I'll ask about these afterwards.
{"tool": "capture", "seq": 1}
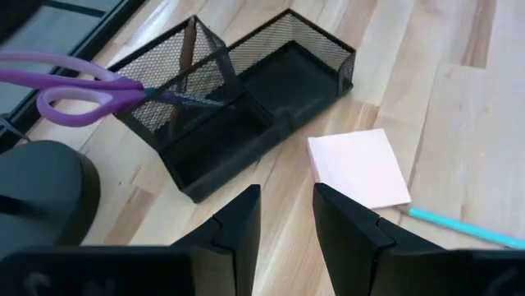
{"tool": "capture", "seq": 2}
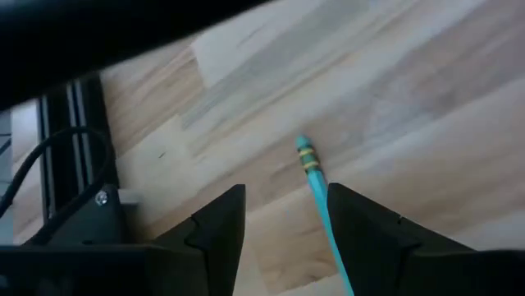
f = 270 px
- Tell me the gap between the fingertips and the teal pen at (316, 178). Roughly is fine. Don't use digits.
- Three centimetres.
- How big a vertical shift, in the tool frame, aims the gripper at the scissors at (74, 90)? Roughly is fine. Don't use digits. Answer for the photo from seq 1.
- Three centimetres up.
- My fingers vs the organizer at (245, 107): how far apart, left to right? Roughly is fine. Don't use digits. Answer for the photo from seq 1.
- Three centimetres to the left.
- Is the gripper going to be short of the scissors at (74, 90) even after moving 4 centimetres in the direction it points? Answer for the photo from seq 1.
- Yes.
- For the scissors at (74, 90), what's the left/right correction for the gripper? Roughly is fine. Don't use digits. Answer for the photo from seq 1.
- Fourteen centimetres to the left.
